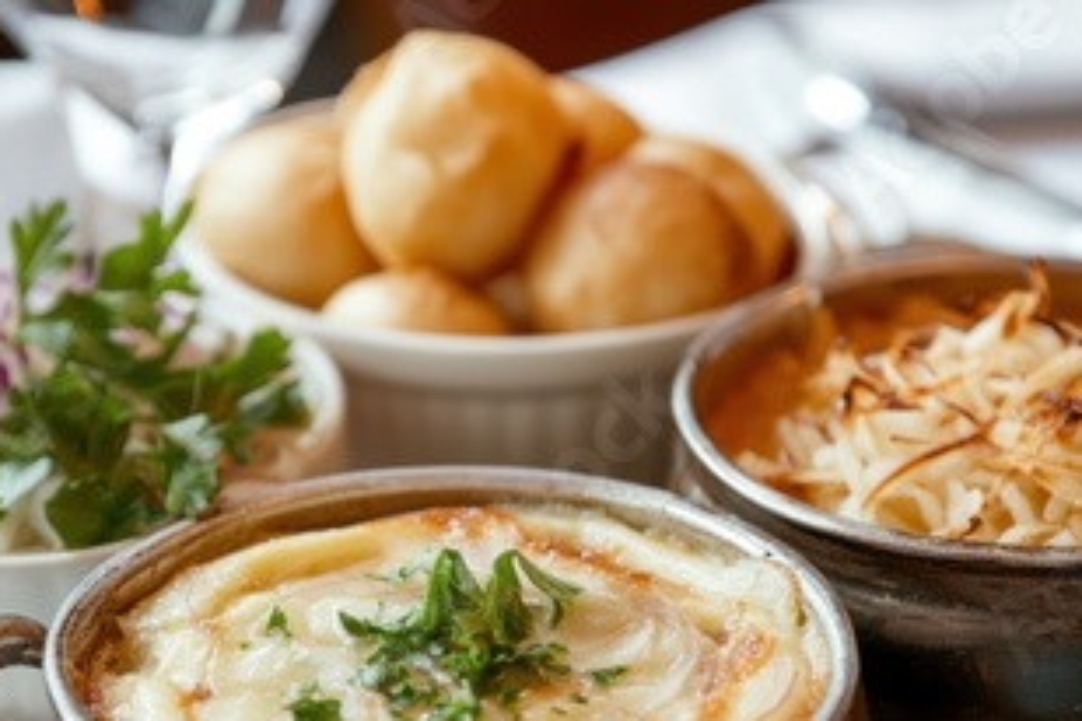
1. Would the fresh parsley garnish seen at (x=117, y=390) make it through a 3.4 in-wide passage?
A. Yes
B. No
A.
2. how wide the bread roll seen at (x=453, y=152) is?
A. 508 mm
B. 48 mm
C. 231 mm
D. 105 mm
B.
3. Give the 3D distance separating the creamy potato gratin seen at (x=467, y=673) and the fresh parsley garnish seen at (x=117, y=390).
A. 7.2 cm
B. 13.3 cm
B.
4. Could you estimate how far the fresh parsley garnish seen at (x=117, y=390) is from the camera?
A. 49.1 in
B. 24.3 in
B.
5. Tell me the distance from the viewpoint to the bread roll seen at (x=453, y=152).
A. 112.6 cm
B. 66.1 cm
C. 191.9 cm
B.
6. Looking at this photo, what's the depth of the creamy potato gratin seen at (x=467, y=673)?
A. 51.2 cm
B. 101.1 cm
A.
